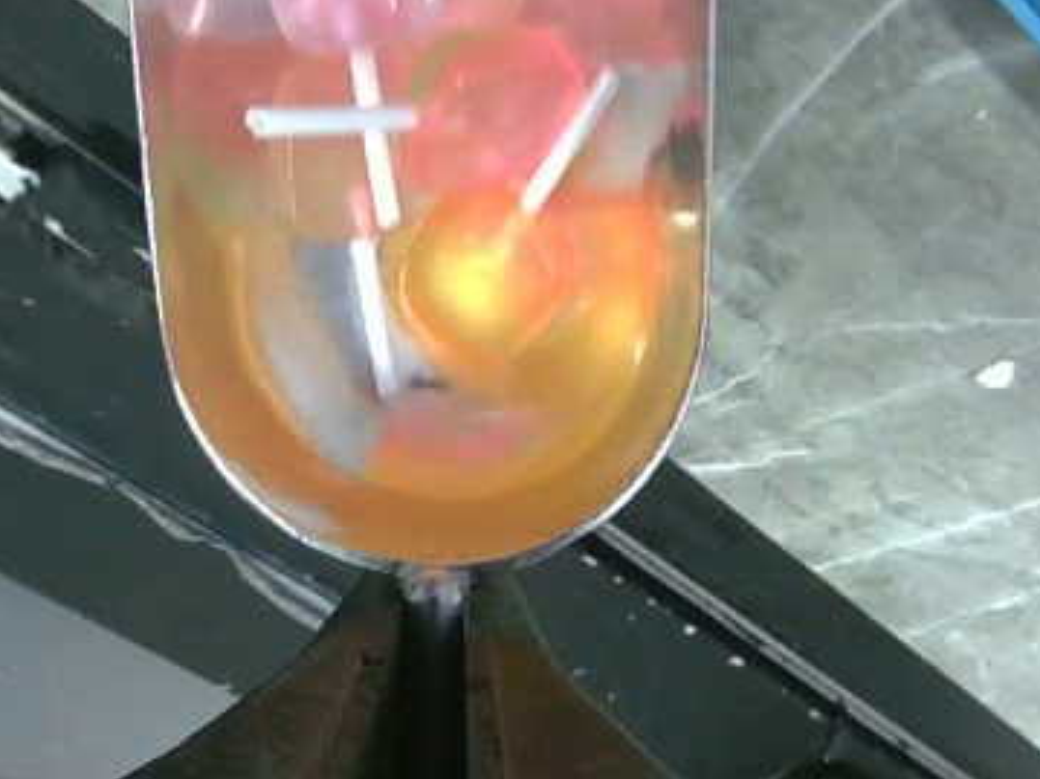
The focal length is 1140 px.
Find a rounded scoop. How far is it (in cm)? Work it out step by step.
Pixel: (421, 36)
Edges: (146, 165), (705, 165)
Size in pixels = 705 - 146 = 559 px
Physical size ≈ 5.8 cm
Distance = focal length · physical size / size in pixels = 1140 · 5.8 / 559 = 11.8 cm
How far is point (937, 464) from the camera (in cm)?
29.5
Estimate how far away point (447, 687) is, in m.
0.113
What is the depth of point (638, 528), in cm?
31.7
